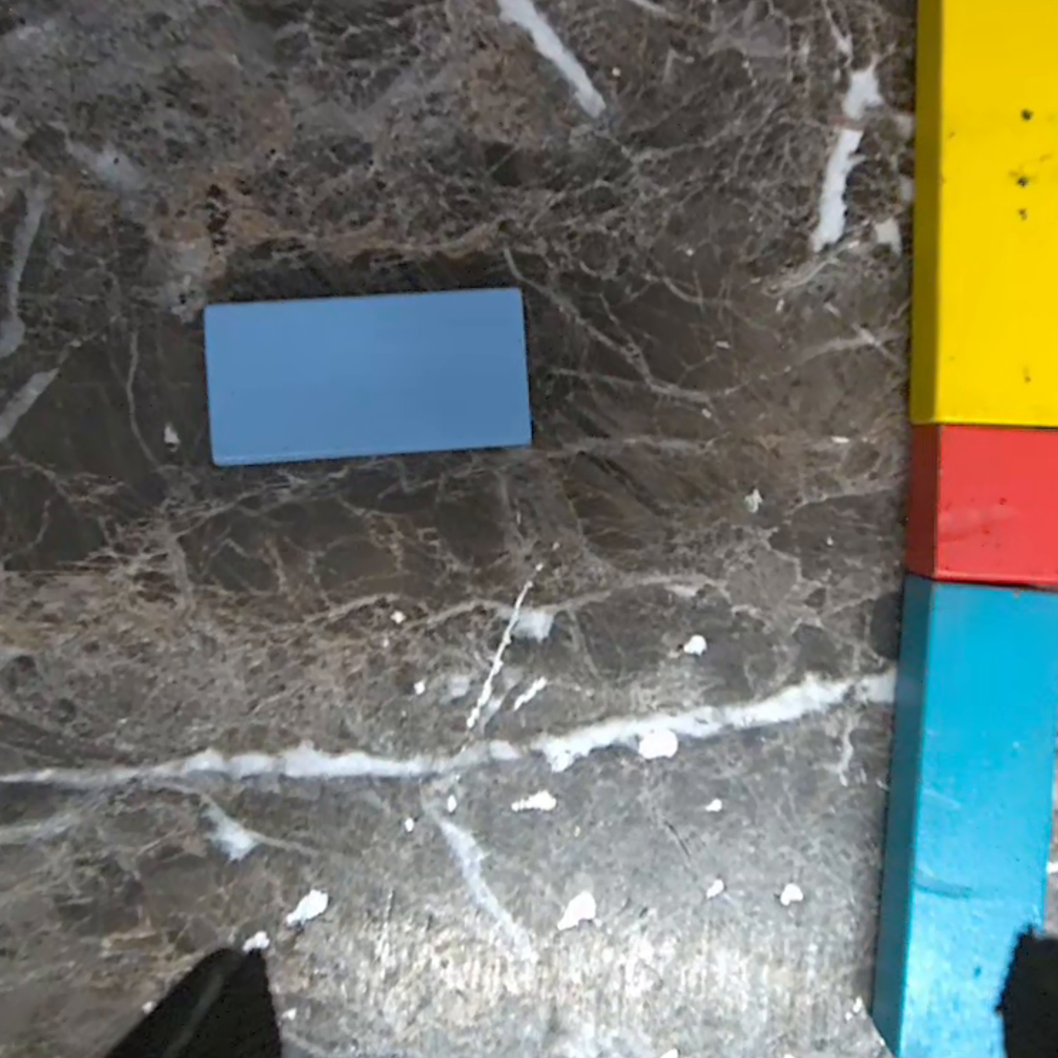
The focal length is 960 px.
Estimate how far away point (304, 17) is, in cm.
19.8
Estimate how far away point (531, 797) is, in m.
0.20
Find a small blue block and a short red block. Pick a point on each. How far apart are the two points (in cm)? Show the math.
Small blue block: at (395, 374), depth ~ 18.5 cm
Short red block: at (1051, 511), depth ~ 19.4 cm
Offset across the image ~ 13.3 cm
Depth offset = 19.4 - 18.5 = 0.9 cm
Total distance = sqrt(offset across the image**2 + depth offset**2) = sqrt(13.3**2 + 0.9**2) = 13.3 cm
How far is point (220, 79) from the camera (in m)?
0.20
